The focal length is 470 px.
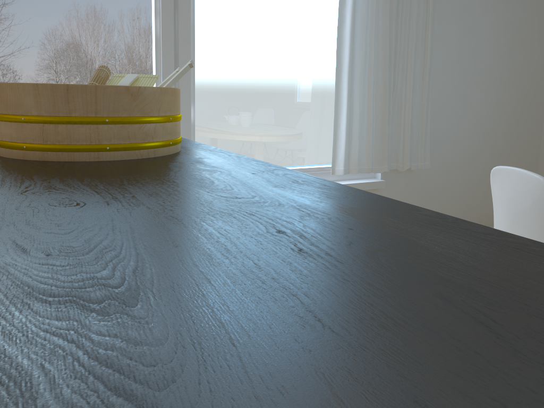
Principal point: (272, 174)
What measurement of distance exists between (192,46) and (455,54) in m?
1.88

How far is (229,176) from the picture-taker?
0.73m

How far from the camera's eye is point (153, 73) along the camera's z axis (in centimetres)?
240

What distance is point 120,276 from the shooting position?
325mm

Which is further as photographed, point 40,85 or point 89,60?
point 89,60

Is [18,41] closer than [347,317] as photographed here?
No

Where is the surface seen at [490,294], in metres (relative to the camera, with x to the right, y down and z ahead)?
(0.14, 0.08, 0.31)

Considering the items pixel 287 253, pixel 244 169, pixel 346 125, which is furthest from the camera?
pixel 346 125

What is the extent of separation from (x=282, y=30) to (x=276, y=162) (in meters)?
0.77

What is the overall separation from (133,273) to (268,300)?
10 cm

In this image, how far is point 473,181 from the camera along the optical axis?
356 centimetres

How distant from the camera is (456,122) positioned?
3378 millimetres

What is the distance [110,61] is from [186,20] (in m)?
0.44

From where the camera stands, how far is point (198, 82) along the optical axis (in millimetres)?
2522

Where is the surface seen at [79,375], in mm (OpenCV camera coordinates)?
(-86, 90, 211)

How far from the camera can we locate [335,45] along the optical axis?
2897mm

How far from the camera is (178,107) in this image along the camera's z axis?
101 centimetres

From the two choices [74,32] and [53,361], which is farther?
[74,32]

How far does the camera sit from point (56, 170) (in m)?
0.74

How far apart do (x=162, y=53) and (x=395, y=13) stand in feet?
4.68

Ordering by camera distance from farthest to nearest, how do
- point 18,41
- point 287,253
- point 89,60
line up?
point 89,60 > point 18,41 > point 287,253

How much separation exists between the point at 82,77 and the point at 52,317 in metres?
2.20

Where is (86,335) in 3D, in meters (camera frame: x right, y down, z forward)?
(-0.10, 0.08, 0.25)
